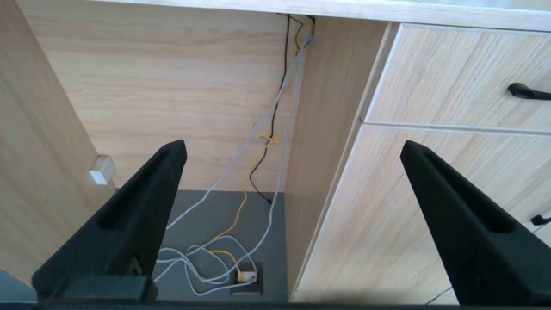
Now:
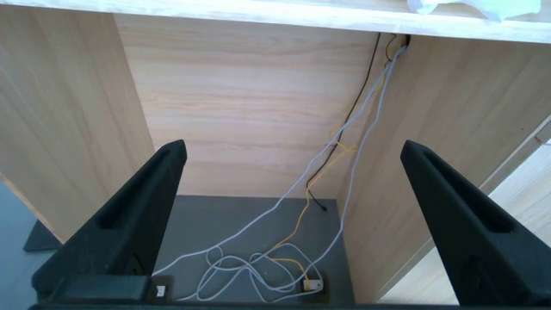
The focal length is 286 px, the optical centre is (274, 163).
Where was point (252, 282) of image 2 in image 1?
[186, 274]
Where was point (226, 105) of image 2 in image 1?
[152, 96]
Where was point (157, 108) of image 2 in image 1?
[85, 99]
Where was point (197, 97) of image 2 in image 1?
[121, 88]
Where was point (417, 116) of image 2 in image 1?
[314, 104]
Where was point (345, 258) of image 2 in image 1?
[284, 252]
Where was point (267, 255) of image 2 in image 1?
[204, 247]
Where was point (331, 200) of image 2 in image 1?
[277, 193]
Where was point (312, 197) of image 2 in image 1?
[255, 190]
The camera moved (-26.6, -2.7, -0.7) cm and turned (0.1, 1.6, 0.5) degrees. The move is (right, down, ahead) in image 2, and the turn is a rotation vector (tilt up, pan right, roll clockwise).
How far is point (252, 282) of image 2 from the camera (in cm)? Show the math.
Match in image 1: (186, 274)
Lens distortion: small
Without the rotation = (186, 274) rotated by (-0.1, -1.6, -0.5) degrees = (178, 276)
Shift in x = 178 - 252 = -74 px
Pixels from centre = 178 - 274 = -96 px
Depth = (focal length * move right - pixels from centre * move ahead) / shift = (286 * (-26.6) - (-96) * (-0.7)) / (-74) = (-7607.6 - 67.2) / (-74) = -7674.8 / (-74) = 103.7 cm
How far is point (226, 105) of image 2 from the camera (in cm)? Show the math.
Match in image 1: (152, 96)
Lens distortion: small
Without the rotation = (152, 96) rotated by (-0.1, -1.6, -0.5) degrees = (142, 97)
Shift in x = 142 - 226 = -84 px
Pixels from centre = 142 - 274 = -132 px
Depth = (focal length * move right - pixels from centre * move ahead) / shift = (286 * (-26.6) - (-132) * (-0.7)) / (-84) = (-7607.6 - 92.4) / (-84) = -7700 / (-84) = 91.7 cm
